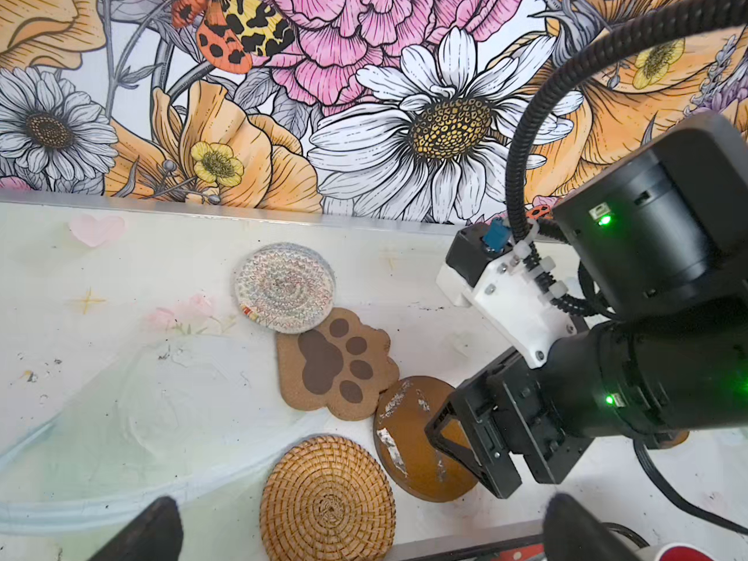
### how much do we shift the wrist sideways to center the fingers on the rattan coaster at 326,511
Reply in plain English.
Best guess: 2.8 cm to the left.

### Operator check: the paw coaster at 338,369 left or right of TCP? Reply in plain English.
Left, as far as I can tell.

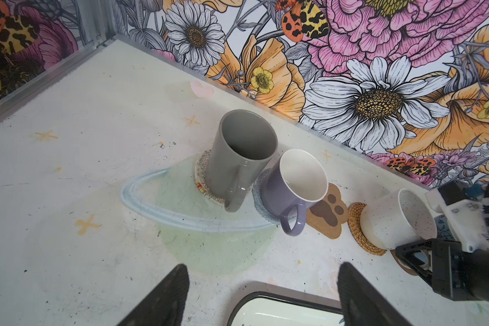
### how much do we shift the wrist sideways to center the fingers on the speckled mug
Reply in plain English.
Best guess: 22.8 cm to the right.

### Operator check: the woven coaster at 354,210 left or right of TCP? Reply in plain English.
Right, as far as I can tell.

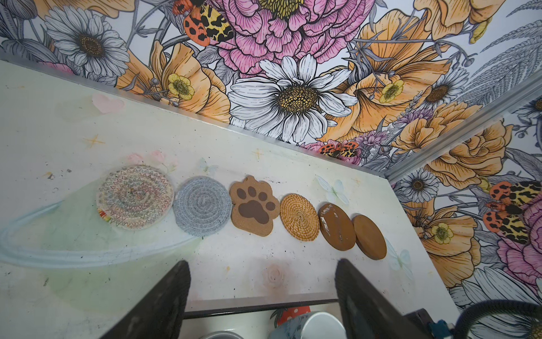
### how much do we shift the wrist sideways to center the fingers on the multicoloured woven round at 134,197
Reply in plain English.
Best guess: 20.6 cm to the left.

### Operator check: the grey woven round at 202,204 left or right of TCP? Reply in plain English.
Left, as far as I can tell.

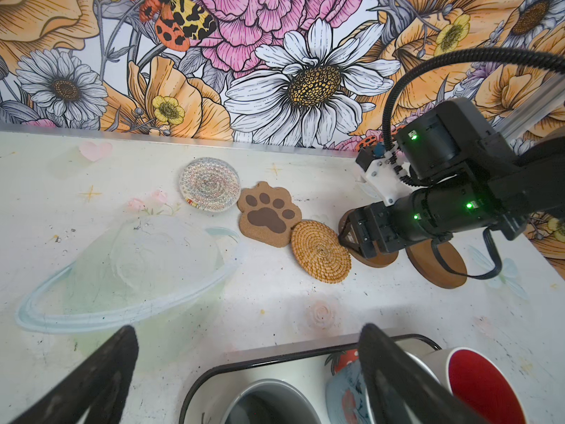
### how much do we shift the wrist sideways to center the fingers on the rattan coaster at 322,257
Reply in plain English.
Best guess: 12.2 cm to the right.

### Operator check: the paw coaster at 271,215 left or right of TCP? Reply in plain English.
Right, as far as I can tell.

